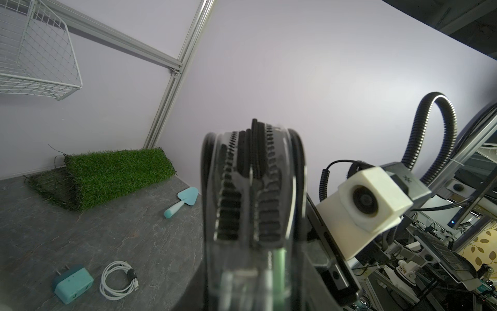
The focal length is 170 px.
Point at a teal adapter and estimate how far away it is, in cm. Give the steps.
Pixel: (73, 282)
Edges: (63, 272), (80, 294)
Size in the image = sqrt((80 - 63)^2 + (294 - 272)^2) = 28 px
Physical size ≈ 5.1 cm
Depth = focal length * physical size / size in the image = 170 * 5.1 / 28 = 31.0 cm
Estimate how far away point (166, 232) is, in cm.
53.5
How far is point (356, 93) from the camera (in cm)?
64.2
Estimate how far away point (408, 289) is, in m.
1.03
